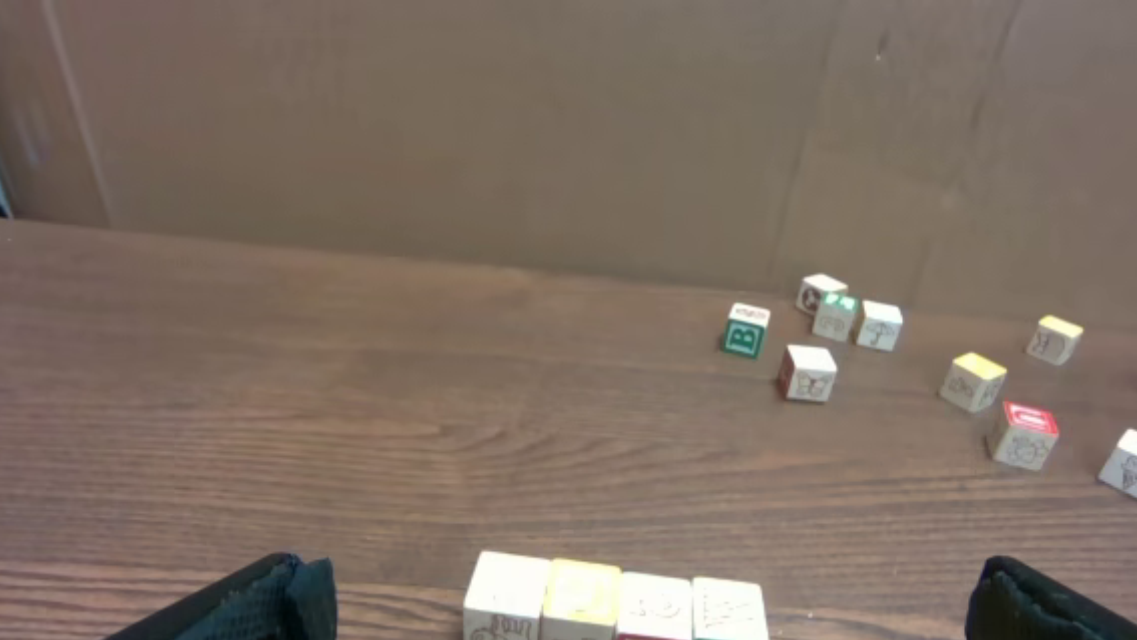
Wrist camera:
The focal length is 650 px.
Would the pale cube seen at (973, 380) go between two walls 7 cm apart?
yes
